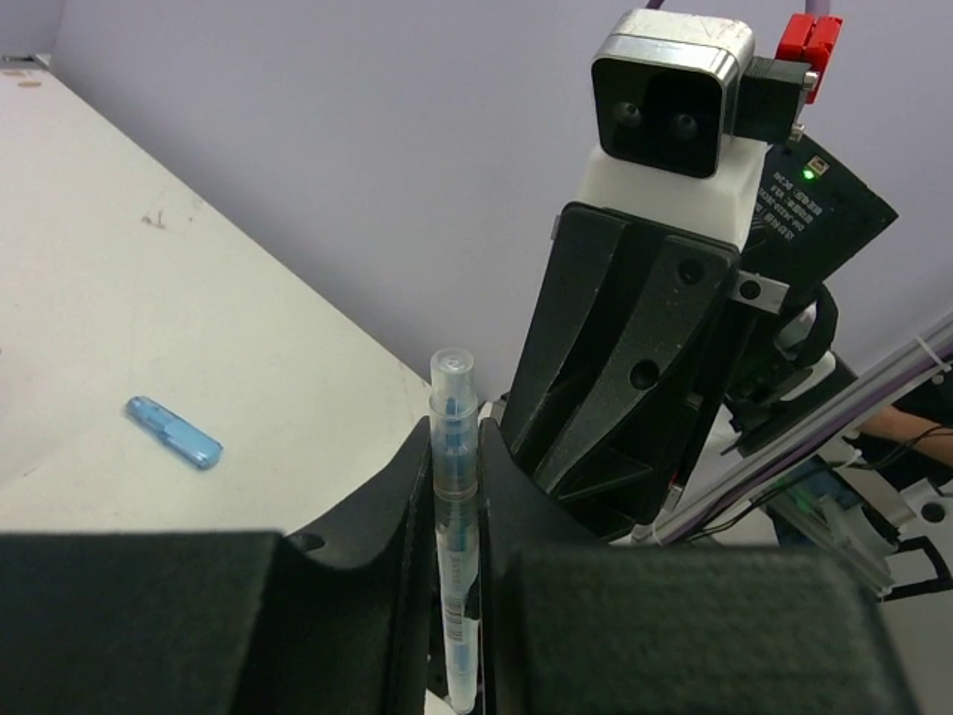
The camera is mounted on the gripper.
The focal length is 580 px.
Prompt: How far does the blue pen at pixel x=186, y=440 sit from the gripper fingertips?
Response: 41.6 centimetres

